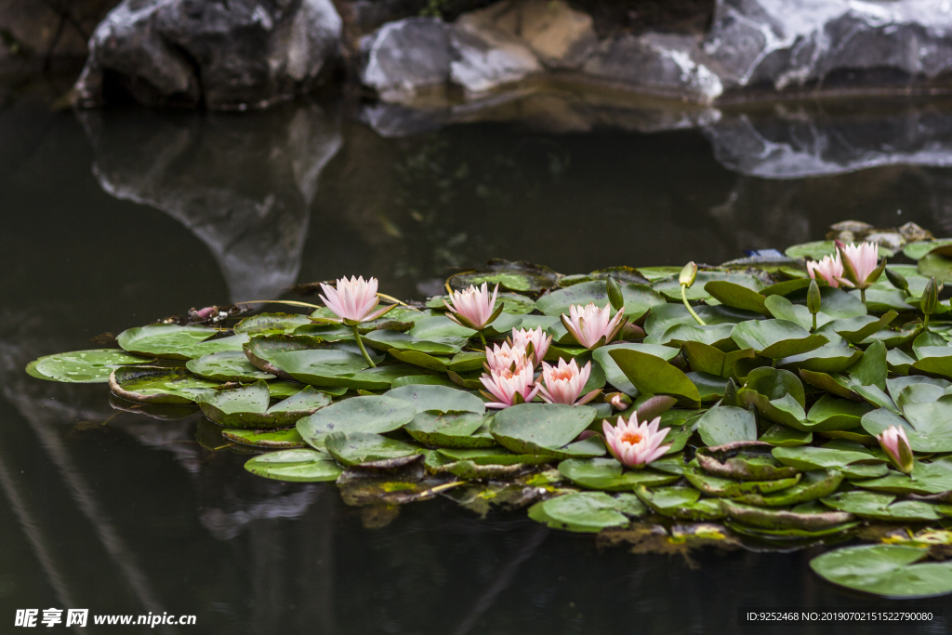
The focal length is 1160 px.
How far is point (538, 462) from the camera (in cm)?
184.1
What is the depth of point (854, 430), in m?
1.862
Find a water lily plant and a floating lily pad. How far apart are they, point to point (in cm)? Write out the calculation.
Water lily plant: pixel (354, 305), depth ≈ 201.2 cm
Floating lily pad: pixel (258, 408), depth ≈ 196.5 cm
Difference in the image plane ≈ 23.8 cm
Depth difference = 201.2 − 196.5 = 4.7 cm
Straight-line distance = √(difference in the image plane² + depth difference²) = √(23.8² + 4.7²) = 24.3 cm
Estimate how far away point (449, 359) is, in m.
2.123
